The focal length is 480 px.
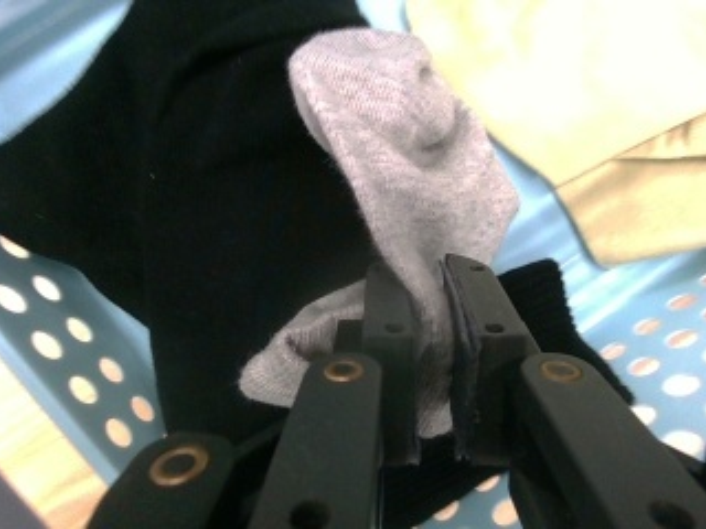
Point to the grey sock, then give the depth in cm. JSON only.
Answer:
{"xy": [409, 188], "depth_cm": 10.8}

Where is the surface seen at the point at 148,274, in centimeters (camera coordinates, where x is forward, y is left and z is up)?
(14.8, 6.2, -0.3)

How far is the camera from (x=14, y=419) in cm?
16.8

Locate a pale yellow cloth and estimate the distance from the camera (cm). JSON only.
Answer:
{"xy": [618, 89], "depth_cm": 15.5}

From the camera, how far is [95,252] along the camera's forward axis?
0.466 feet

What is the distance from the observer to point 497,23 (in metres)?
0.160

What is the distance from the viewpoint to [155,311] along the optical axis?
0.492 ft

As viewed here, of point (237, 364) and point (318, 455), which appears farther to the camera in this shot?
point (237, 364)

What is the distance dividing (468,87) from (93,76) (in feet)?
0.381

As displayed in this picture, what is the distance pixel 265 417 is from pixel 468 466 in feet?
0.218

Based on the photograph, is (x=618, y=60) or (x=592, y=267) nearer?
(x=618, y=60)

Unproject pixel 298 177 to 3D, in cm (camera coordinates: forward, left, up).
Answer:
(15.4, 1.7, 2.8)

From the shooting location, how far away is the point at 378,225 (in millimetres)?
100

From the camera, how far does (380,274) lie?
106 mm

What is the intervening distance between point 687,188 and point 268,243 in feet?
0.473

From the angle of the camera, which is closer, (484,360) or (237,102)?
(484,360)

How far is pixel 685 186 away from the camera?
6.26 inches

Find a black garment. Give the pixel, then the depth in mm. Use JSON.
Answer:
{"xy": [186, 188], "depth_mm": 147}

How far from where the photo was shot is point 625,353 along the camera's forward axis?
153 millimetres

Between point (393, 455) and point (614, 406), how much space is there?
0.117 feet
